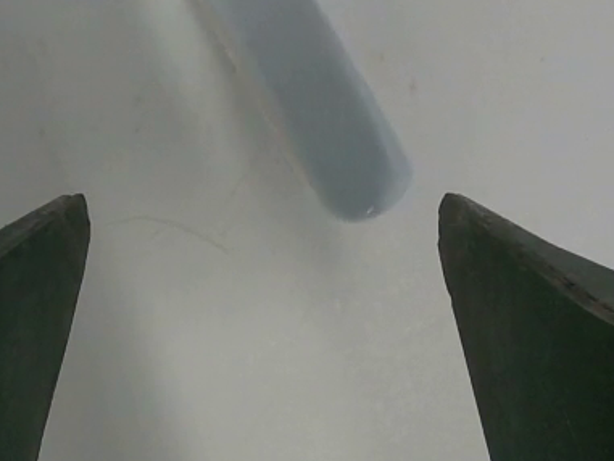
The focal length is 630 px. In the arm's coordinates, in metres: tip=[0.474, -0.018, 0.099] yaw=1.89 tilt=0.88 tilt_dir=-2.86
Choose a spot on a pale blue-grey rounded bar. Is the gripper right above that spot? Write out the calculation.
Pale blue-grey rounded bar: pixel (342, 158)
Spot straight below the gripper: (253, 183)
Offset right in the picture ≈ 0.027 m
Offset up in the picture ≈ 0.010 m
Picture right, in the arm's axes = (cos(yaw), sin(yaw)) = (cos(1.89), sin(1.89)) = (-0.314, 0.949)
Picture up, in the arm's axes = (-sin(yaw), cos(yaw)) = (-0.949, -0.314)
Move = offset right · picture right + offset up · picture up = 0.027 · (-0.314, 0.949) + 0.010 · (-0.949, -0.314) = (-0.018, 0.022) m
Goal = tip + move = (0.474, -0.018) + (-0.018, 0.022) = (0.456, 0.004) m
Length of the move = √((-0.018)² + 0.022²) = 0.028 m
Lined up (within 0.02 m)? 0.028 ≥ 0.02, so no
